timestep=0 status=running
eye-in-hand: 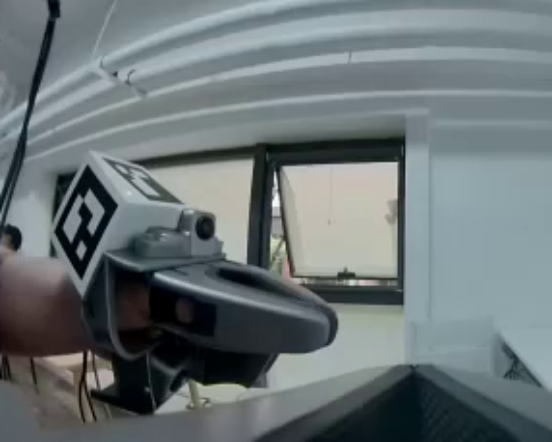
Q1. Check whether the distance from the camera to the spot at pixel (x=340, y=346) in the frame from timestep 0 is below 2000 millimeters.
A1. Yes

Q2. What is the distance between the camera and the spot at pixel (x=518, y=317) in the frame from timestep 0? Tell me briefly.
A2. About 917 millimeters.

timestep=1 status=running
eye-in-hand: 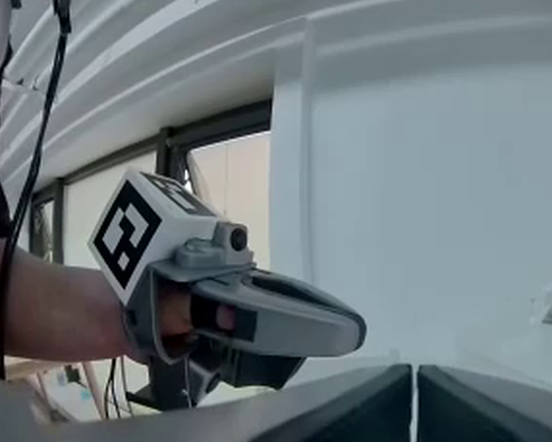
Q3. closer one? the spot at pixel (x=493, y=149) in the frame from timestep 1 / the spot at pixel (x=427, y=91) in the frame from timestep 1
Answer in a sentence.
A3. The spot at pixel (x=493, y=149) in the frame from timestep 1 sits closer.

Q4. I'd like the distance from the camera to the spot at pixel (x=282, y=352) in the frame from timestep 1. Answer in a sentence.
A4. I'd say 170 millimeters.

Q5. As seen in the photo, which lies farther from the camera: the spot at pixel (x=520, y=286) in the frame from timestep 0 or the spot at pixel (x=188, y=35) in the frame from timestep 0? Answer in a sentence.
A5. That's the spot at pixel (x=188, y=35) in the frame from timestep 0.

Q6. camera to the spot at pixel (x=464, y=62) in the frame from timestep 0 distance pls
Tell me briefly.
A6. 1067 millimeters.

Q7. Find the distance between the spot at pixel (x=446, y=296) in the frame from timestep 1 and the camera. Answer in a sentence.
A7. The camera is 630 millimeters from the spot at pixel (x=446, y=296) in the frame from timestep 1.

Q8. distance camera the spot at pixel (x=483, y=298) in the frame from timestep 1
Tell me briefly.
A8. 575 millimeters, roughly.

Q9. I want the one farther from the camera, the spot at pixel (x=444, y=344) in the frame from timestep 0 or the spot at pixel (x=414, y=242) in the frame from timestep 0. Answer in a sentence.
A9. The spot at pixel (x=414, y=242) in the frame from timestep 0 is further away.

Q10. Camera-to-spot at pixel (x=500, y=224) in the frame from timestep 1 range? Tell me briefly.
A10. 563 millimeters or so.

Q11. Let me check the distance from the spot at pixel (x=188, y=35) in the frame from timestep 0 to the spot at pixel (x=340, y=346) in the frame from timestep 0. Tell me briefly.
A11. Roughly 1743 millimeters in a straight line.

